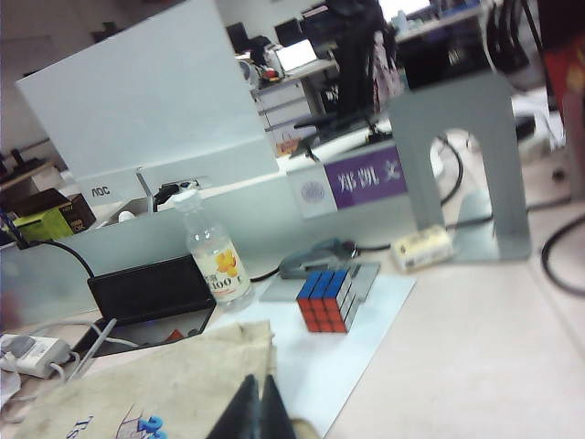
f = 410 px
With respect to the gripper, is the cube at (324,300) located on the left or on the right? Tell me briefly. Horizontally, the cube at (324,300) is offset from the gripper to the right.
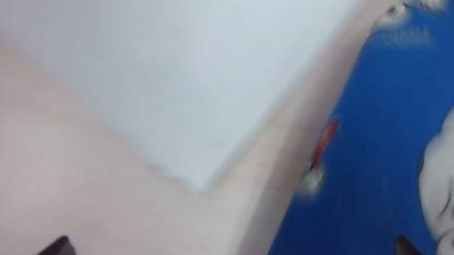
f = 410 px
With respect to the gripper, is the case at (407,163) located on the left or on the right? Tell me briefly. Horizontally, the case at (407,163) is offset from the gripper to the right.
